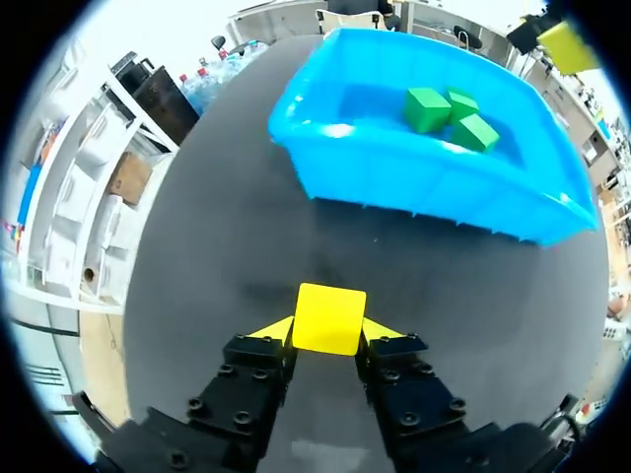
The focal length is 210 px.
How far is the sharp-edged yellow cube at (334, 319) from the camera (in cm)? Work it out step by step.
Physical size ≈ 3.1 cm
Edge pixels: (295, 314), (361, 324)
Size in pixels = √((361 - 295)² + (324 - 314)²) = 67 px
Distance from the camera = focal length · physical size / size in pixels = 210 · 3.1 / 67 = 9.7 cm
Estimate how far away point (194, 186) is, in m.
0.172
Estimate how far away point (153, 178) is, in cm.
98.7
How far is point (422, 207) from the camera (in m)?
0.123
